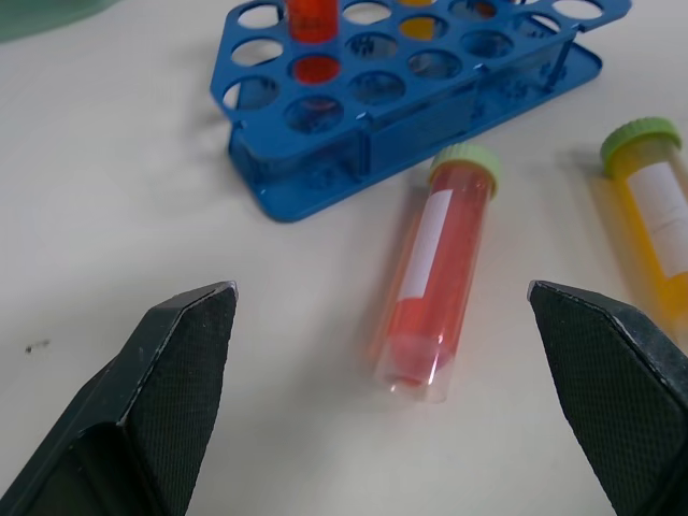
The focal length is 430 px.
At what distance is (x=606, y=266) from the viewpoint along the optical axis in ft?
0.650

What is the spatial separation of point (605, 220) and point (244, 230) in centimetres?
18.3

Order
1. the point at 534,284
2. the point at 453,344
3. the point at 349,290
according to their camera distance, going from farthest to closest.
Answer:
1. the point at 349,290
2. the point at 453,344
3. the point at 534,284

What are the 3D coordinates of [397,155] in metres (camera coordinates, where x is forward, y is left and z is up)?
(0.232, -0.028, 0.056)

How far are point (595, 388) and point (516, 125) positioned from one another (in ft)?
0.712

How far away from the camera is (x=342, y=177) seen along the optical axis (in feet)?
0.754

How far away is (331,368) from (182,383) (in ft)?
0.356

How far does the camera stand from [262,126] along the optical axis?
0.197 metres

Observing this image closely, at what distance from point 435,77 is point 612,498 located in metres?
0.199

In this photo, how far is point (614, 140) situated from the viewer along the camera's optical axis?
21.4cm

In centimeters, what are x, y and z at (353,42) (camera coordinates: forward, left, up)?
(23.5, -0.4, 12.0)

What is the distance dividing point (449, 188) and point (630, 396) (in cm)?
13.8

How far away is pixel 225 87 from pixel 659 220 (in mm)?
214

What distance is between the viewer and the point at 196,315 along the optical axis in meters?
0.079

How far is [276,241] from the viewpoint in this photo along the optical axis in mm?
215

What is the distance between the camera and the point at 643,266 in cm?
19.7

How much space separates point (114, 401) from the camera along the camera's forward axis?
0.190 feet

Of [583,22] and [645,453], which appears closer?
[645,453]

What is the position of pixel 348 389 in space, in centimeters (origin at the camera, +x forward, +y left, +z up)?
(16.9, -0.1, -5.2)

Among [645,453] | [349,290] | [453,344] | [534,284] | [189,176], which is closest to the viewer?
[645,453]

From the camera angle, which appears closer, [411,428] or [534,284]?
[534,284]

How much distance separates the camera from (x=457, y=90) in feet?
0.717

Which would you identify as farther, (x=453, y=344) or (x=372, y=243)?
(x=372, y=243)
